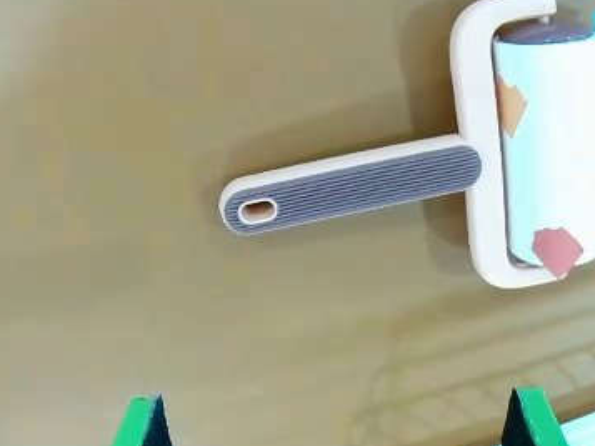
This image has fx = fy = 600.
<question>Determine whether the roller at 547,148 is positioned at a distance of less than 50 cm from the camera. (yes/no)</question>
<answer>Yes.</answer>
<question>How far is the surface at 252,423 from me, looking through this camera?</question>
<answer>Approximately 32.1 cm.</answer>
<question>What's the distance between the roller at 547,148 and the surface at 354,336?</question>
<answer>13.7 cm or so.</answer>
